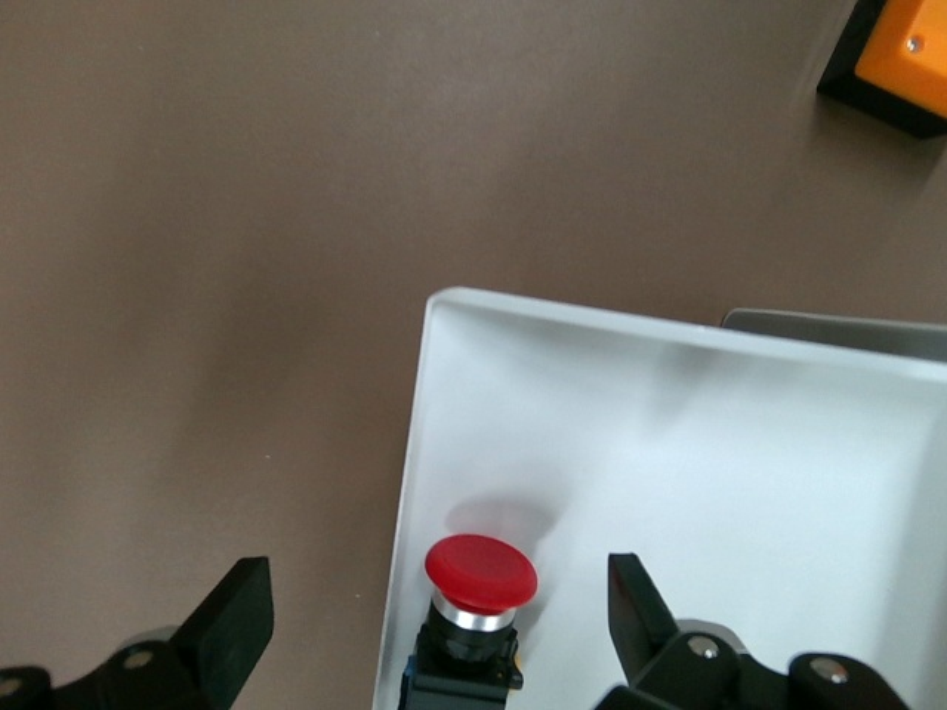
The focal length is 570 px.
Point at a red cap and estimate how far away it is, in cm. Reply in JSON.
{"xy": [481, 573], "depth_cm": 18.9}
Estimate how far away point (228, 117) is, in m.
0.321
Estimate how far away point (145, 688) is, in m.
0.095
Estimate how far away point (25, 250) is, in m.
0.328
